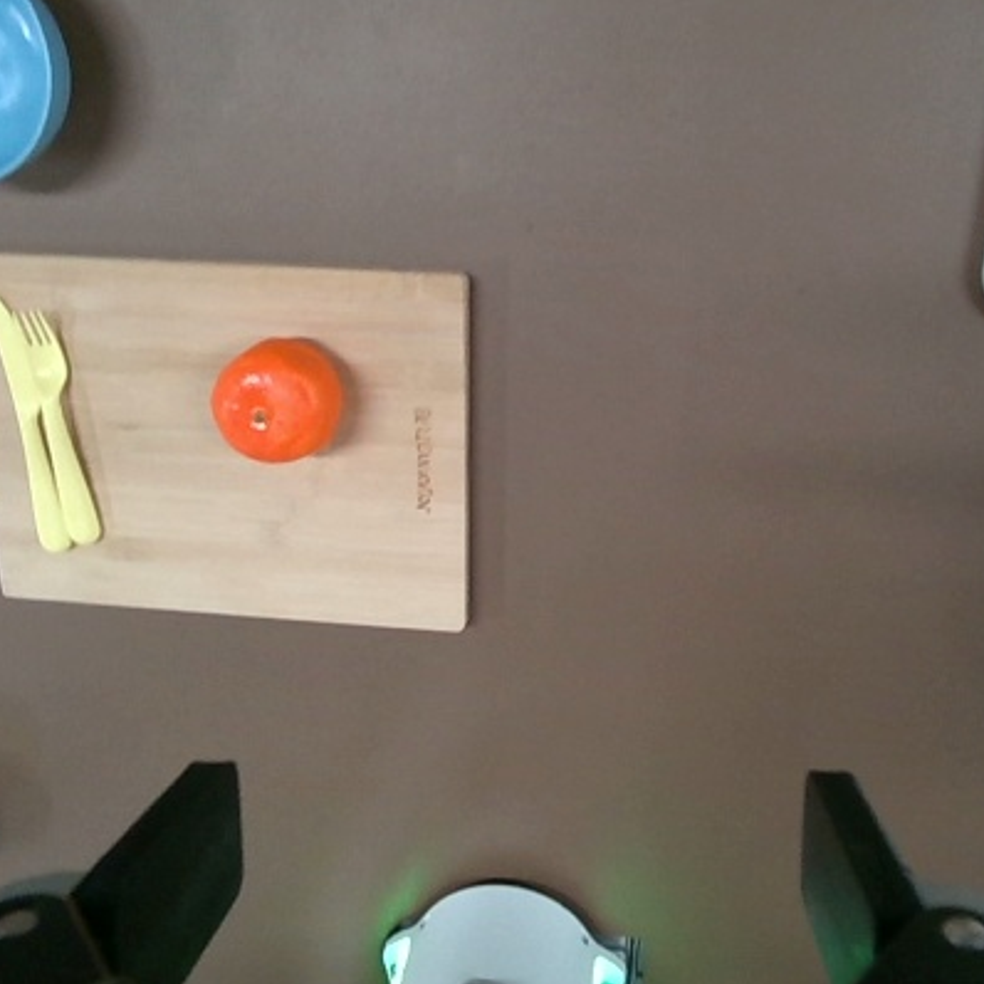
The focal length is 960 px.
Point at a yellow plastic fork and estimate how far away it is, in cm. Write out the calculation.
Position in the image: (45, 352)
Edge pixels: (36, 313), (89, 542)
Size in pixels = sqrt((89 - 36)^2 + (542 - 313)^2) = 235 px
Actual size: about 15.3 cm
Depth = focal length * actual size / size in pixels = 960 * 15.3 / 235 = 62.5 cm
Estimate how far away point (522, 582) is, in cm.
64.9
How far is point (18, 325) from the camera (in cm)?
60.1
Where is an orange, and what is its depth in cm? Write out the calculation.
Position in the image: (275, 394)
Edge pixels: (213, 399), (342, 399)
Size in pixels = 342 - 213 = 129 px
Actual size: about 7.3 cm
Depth = focal length * actual size / size in pixels = 960 * 7.3 / 129 = 54.3 cm
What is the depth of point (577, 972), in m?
0.701
